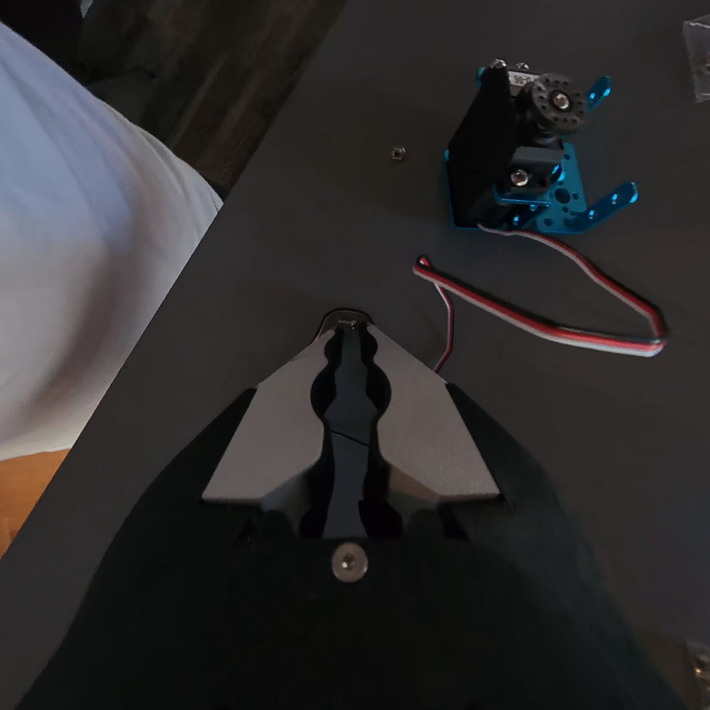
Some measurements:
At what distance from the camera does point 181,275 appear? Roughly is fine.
I'd estimate 17 cm.

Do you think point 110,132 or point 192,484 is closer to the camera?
That's point 192,484.

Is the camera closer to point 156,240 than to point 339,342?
no

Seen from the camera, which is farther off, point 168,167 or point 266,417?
The farther one is point 168,167.

